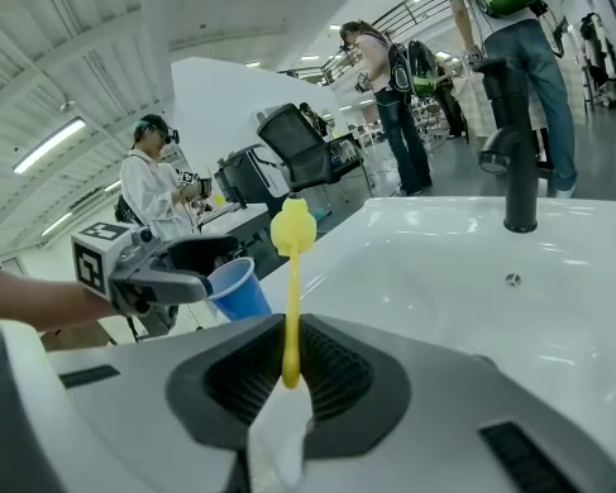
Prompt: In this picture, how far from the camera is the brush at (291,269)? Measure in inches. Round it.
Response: Around 5 inches

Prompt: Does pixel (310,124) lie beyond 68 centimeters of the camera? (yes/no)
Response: Yes

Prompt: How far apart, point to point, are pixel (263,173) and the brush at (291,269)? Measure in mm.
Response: Around 2560 millimeters

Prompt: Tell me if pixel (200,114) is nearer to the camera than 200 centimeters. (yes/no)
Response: No

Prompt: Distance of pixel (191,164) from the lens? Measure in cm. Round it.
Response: Around 244 centimeters

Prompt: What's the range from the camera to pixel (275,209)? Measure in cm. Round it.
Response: Around 255 centimeters

